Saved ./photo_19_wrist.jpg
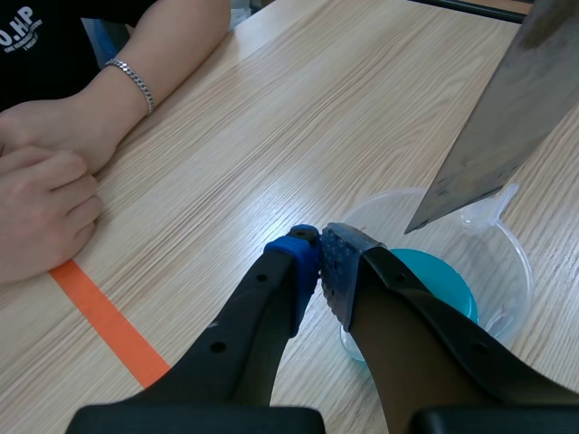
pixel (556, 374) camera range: 8.2 inches
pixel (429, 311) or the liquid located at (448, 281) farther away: The liquid located at (448, 281)
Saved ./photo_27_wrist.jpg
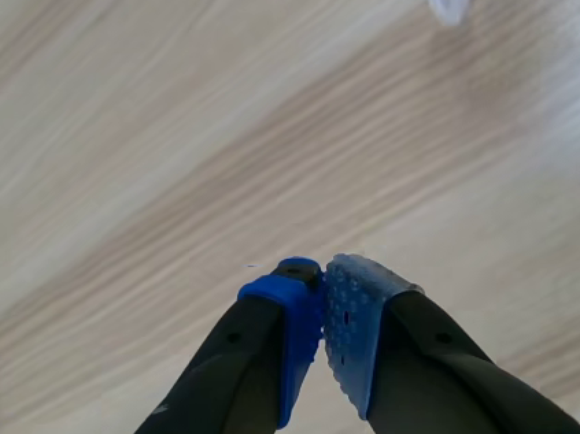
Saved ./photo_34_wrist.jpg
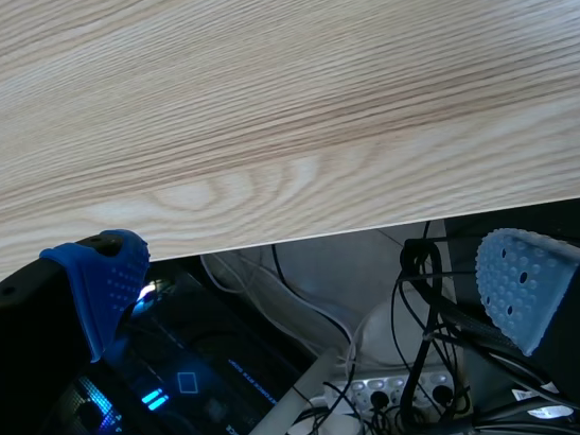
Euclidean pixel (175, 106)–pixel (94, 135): 2.1 inches
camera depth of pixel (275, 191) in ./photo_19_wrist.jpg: 12.4 inches
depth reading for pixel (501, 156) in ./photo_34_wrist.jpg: 5.9 inches
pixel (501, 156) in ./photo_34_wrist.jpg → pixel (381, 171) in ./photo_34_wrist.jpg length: 1.7 inches
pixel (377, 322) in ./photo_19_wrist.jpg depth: 3.4 inches
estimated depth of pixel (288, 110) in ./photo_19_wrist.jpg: 14.9 inches
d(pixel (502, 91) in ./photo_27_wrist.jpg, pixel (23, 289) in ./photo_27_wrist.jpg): 10.9 inches
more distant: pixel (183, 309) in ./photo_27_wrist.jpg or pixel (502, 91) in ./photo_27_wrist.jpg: Pixel (183, 309) in ./photo_27_wrist.jpg
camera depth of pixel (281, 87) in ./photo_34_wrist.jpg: 7.1 inches
